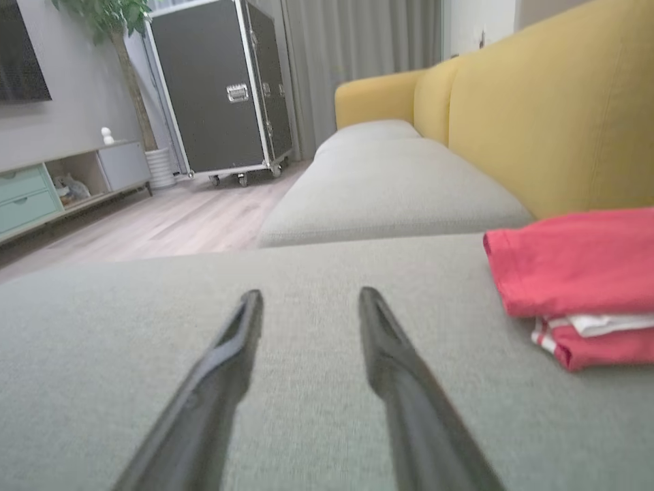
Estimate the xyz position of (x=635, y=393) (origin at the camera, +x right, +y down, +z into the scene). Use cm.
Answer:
(19.0, 9.0, 20.2)

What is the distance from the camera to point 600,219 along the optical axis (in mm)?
307

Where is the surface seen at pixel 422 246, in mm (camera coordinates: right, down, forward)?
(119, 2, 434)

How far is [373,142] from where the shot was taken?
1416mm

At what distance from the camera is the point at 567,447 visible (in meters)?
0.177

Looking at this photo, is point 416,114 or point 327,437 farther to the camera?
point 416,114

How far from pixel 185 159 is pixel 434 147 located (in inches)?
86.00

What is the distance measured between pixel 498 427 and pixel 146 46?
428.1cm

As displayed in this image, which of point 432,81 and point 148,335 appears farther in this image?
point 432,81

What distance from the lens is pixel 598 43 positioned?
20.32 inches

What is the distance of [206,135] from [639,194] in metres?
2.658

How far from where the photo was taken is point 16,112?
2.132 m

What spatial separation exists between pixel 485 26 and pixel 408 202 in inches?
71.41

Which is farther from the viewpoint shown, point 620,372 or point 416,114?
point 416,114

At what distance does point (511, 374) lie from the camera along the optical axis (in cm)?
22.4

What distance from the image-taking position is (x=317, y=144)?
367.2cm

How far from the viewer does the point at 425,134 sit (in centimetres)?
199.4
